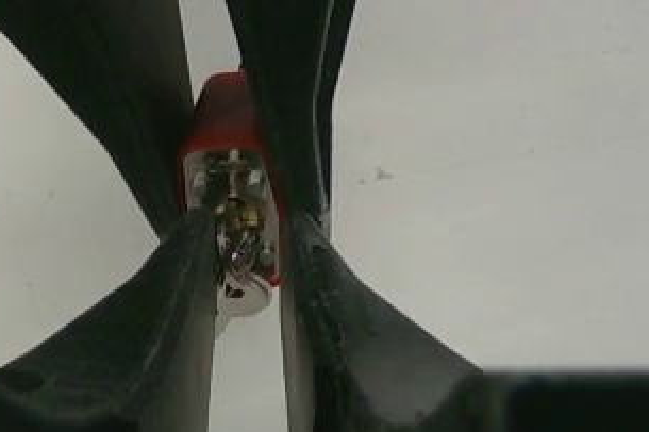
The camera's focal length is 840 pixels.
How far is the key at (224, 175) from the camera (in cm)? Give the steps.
Physical span: about 4.6 cm
Edges: (206, 84), (252, 314)
Span in pixels = sqrt((252 - 206)^2 + (314 - 84)^2) = 235 px
Depth = focal length * physical span / span in pixels = 840 * 4.6 / 235 = 16.4 cm
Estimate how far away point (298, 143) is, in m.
0.142
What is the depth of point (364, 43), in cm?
38.3
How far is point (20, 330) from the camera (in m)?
0.285
